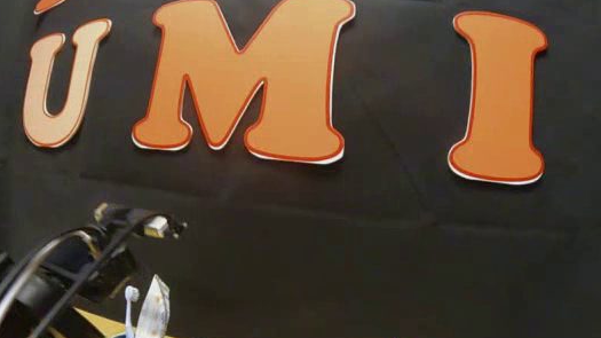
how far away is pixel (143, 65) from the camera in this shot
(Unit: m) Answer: 0.601 metres
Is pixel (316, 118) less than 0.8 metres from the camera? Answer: yes
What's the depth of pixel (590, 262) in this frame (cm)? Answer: 43.0 centimetres
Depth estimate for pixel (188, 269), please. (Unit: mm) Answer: 577 millimetres
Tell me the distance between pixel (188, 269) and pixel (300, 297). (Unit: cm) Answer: 19.7 centimetres
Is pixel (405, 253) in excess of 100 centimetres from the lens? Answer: no
